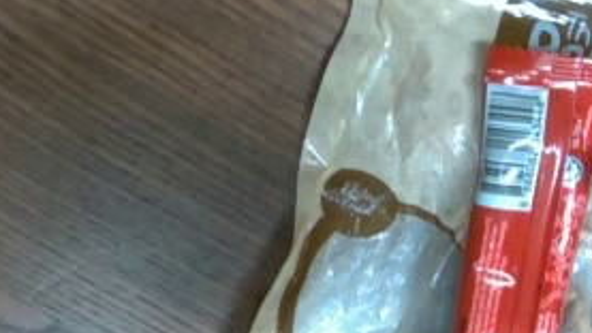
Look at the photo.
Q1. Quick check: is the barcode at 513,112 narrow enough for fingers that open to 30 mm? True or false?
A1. true

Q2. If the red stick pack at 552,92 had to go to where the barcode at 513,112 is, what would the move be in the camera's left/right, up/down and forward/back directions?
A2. left: 9 mm, down: 5 mm, forward: 1 mm

